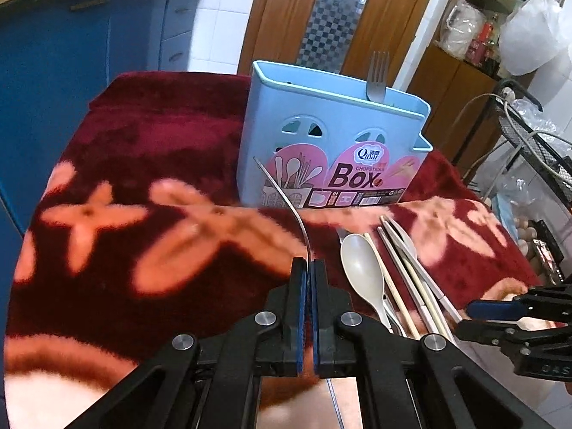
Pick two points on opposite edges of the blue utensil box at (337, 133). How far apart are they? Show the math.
True size ≈ 12.7 cm
Endpoints: (327, 206), (346, 76)
Size in pixels = √((346 - 327)² + (206 - 76)²) = 131 px
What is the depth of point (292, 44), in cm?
124.2
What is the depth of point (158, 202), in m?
0.215
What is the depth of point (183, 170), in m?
0.244
